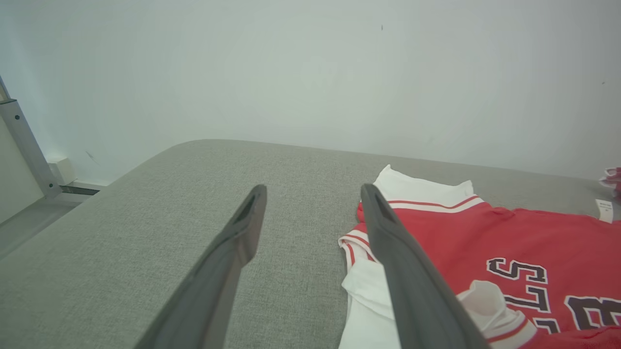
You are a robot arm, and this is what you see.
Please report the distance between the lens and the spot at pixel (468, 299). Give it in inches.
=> 7.1
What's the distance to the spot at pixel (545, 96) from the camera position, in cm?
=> 56.5
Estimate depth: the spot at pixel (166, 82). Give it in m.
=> 0.617
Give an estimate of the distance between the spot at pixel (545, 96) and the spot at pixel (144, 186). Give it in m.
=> 0.894
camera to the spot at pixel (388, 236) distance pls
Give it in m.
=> 0.079
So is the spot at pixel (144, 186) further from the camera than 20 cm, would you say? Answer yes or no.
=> Yes.
